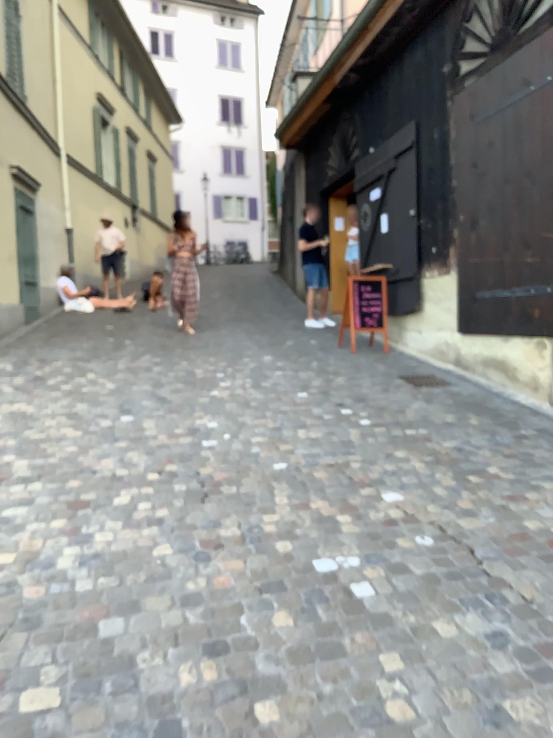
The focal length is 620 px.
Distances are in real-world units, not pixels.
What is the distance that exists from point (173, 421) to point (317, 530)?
1975 millimetres

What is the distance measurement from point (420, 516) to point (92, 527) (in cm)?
156

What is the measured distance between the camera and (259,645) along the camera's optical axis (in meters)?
2.05

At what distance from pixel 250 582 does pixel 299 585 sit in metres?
0.19

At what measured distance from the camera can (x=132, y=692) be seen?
6.04 feet

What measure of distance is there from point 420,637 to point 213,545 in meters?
0.99

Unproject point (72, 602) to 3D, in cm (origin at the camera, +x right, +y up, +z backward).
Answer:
(-74, -88, -228)

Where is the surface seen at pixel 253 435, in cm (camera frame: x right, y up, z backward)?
(-15, -51, -427)

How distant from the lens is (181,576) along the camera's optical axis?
8.08 ft

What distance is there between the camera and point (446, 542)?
2754mm

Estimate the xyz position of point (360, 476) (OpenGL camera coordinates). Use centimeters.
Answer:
(48, -65, -355)

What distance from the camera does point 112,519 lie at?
2.96m

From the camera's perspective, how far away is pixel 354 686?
1877 mm

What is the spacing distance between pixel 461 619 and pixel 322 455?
1.76 m

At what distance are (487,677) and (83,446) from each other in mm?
2833

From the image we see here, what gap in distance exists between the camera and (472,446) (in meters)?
4.03

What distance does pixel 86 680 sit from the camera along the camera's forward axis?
1882 millimetres

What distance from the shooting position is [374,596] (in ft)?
7.68
